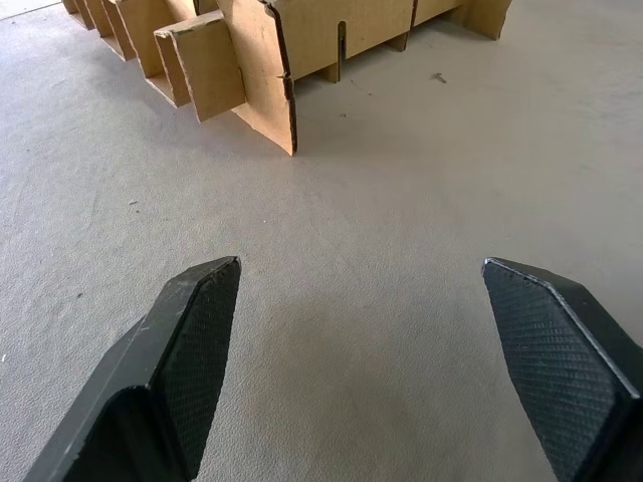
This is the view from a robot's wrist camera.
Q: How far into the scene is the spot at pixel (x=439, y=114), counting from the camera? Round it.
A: 17 cm
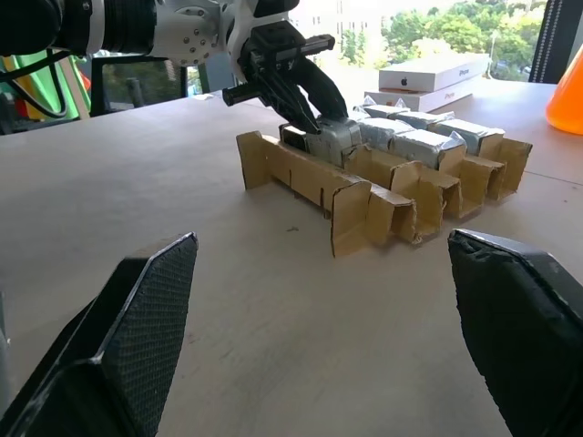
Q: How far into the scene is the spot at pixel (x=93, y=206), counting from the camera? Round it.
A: 34 cm
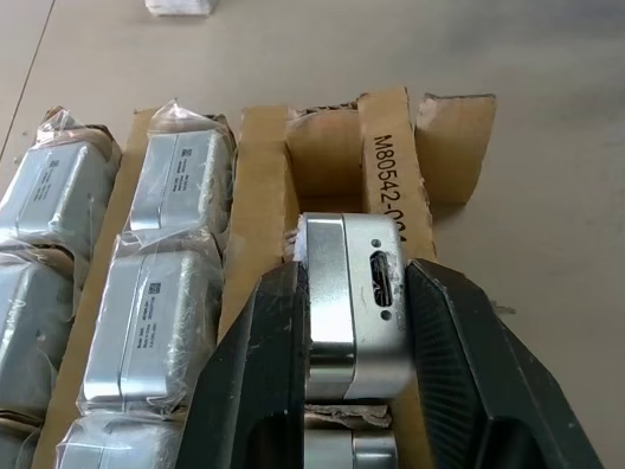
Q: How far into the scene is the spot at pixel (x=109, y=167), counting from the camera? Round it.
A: 17 cm
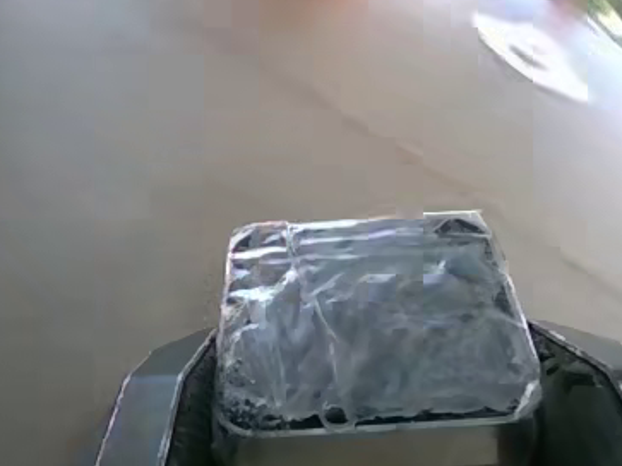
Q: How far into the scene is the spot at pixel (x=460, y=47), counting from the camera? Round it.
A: 39 cm
